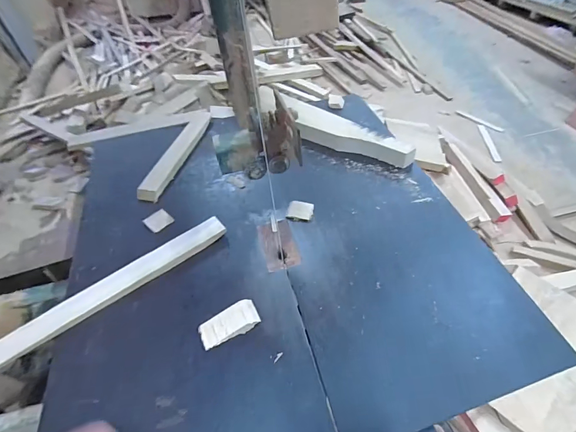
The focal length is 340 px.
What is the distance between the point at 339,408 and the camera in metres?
0.419

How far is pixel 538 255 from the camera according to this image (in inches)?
50.12

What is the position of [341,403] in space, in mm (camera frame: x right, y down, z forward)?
(69, 240, 423)

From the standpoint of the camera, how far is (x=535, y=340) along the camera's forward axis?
0.445 m

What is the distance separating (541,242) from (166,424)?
5.123 feet

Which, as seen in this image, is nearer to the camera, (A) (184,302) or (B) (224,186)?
(A) (184,302)

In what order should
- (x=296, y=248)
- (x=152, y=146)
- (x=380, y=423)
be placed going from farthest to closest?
(x=152, y=146), (x=296, y=248), (x=380, y=423)

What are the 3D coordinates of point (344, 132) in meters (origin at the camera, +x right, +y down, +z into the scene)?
(0.131, -0.189, 0.753)

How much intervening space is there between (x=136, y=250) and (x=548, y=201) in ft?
6.956

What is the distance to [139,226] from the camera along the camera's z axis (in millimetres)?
651

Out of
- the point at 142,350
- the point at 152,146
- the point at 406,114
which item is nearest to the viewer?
the point at 142,350

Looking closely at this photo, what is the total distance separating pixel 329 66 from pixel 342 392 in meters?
2.613

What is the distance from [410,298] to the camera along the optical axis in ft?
1.663

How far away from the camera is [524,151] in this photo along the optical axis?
5.913ft

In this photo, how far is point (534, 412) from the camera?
0.882m

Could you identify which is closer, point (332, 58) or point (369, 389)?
point (369, 389)

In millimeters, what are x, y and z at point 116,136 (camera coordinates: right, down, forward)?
(-422, -198, 880)

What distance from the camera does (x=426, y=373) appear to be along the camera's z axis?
1.414 ft

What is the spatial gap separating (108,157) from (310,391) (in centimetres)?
69.3

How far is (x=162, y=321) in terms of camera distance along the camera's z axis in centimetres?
52.4

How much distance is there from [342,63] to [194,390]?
2616 millimetres

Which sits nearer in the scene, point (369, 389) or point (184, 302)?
point (369, 389)

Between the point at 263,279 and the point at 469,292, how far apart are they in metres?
0.332
